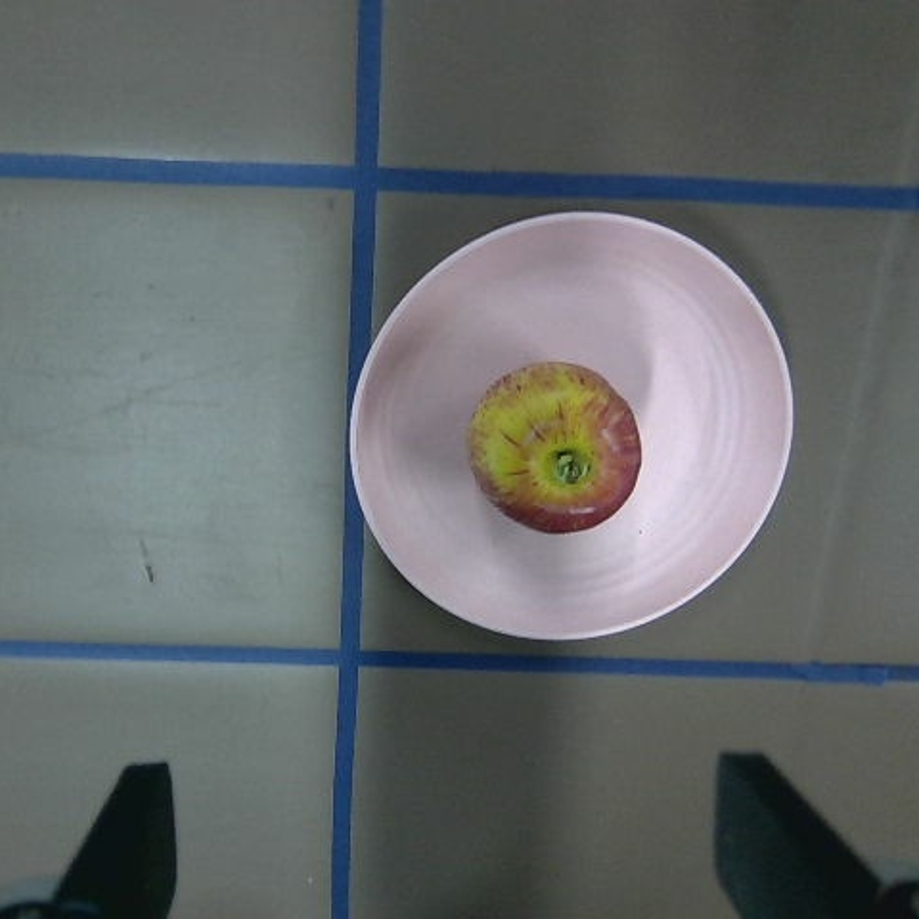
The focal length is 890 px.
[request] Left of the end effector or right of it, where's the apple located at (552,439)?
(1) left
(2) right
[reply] (2)
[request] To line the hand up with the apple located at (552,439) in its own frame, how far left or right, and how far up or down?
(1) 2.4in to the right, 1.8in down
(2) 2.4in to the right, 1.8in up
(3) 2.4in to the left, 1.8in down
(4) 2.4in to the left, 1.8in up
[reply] (2)
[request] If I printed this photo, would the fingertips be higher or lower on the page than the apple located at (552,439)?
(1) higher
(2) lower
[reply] (2)
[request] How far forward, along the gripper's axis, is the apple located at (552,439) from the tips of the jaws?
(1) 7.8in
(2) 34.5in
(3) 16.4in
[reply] (1)
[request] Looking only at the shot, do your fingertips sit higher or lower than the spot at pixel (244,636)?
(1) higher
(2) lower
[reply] (2)
